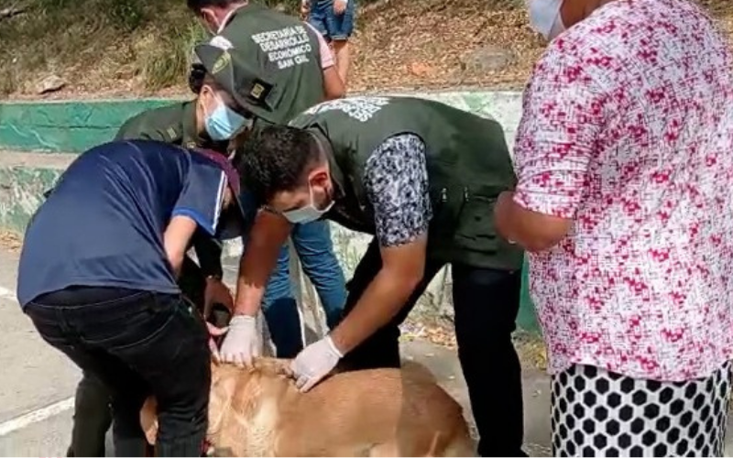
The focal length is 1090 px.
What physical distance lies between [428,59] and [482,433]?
537 cm

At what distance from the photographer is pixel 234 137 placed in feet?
12.6

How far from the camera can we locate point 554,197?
79.8 inches

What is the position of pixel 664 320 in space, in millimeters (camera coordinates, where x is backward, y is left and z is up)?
(-2168, -592, -181)

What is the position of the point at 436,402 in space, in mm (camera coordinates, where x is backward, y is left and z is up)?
(-3137, -201, -499)

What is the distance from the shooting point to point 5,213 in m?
8.02

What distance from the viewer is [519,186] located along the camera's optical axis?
2.07 meters

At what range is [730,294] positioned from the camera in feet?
7.50

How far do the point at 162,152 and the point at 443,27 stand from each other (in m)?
6.14

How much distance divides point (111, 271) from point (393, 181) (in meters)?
0.76

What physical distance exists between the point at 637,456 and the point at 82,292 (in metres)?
1.40

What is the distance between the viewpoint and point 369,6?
9.91 meters

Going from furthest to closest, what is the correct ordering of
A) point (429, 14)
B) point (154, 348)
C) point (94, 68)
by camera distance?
point (94, 68), point (429, 14), point (154, 348)

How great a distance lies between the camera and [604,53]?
6.60ft

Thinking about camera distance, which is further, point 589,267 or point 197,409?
point 197,409

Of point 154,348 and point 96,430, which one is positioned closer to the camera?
point 154,348

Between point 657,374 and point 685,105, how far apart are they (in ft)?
1.77

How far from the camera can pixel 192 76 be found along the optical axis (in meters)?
3.98

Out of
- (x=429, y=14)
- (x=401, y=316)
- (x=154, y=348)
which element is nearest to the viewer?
(x=154, y=348)

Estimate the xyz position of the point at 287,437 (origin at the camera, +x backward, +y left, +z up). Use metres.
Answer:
(-3.10, 0.23, -0.59)

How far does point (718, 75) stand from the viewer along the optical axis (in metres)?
2.14

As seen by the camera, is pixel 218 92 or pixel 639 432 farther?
pixel 218 92

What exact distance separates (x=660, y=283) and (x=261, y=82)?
7.41ft
